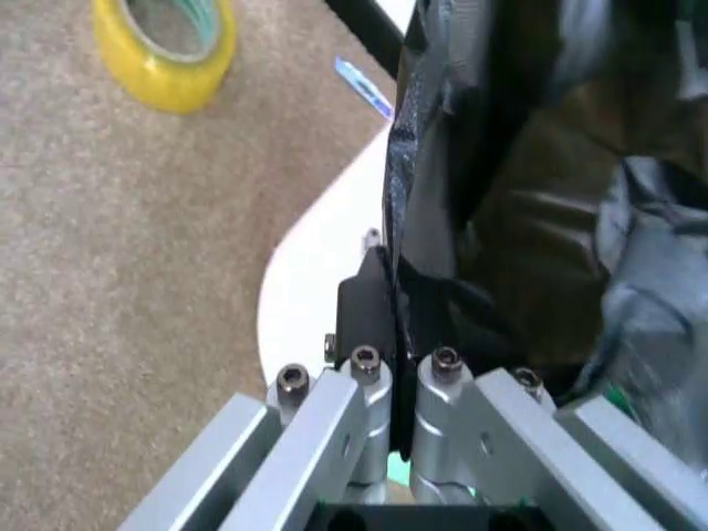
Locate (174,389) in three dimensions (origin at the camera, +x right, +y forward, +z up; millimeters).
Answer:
(-162, 324, -83)

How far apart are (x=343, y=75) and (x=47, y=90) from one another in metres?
0.335

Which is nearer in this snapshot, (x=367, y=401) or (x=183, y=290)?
(x=367, y=401)

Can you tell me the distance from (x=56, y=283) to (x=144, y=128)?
0.129m

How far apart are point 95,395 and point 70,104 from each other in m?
0.189

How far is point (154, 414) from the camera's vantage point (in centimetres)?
31.2

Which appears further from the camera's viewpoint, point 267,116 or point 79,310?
point 267,116

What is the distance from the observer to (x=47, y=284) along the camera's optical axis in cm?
28.2

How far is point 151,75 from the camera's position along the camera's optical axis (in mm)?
322

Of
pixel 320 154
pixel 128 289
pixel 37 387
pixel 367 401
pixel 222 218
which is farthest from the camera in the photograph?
pixel 320 154

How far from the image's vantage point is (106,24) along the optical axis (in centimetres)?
30.4

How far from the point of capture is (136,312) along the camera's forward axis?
31.6 cm

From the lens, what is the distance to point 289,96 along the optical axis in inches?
17.69

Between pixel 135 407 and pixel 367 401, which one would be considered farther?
pixel 135 407

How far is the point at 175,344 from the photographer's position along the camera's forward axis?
33.0 centimetres

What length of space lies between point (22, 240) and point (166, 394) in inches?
5.60

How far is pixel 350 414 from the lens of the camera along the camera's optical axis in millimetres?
81

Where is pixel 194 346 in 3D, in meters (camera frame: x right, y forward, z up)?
(-0.150, 0.339, -0.056)

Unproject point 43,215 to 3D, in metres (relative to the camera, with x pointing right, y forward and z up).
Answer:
(-0.250, 0.287, 0.032)

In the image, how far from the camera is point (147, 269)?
1.070 ft

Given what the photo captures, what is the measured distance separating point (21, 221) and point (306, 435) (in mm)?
329

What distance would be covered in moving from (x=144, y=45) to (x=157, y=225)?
0.390 ft

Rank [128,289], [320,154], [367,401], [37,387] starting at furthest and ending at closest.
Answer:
[320,154] > [128,289] > [37,387] > [367,401]
